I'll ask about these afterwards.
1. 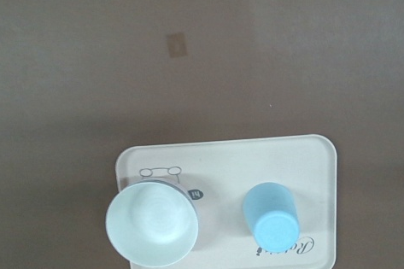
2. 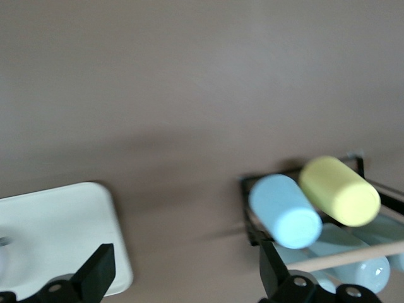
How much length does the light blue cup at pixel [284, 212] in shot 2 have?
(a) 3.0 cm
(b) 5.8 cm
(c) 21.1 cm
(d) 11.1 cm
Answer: (d)
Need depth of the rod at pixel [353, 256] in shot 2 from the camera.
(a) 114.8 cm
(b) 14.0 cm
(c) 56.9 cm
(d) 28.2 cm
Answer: (d)
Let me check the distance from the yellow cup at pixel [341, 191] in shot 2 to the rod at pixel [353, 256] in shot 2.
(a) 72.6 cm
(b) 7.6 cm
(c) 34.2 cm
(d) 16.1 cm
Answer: (b)
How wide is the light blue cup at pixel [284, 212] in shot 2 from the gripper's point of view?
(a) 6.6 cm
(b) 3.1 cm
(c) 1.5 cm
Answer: (a)
